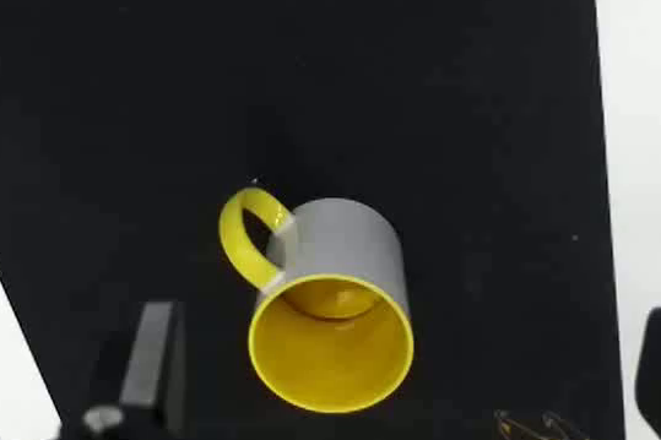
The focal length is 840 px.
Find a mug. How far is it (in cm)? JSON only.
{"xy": [330, 341], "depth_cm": 48.8}
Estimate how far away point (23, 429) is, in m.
0.596
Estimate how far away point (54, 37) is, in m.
0.463
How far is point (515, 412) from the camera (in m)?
0.542
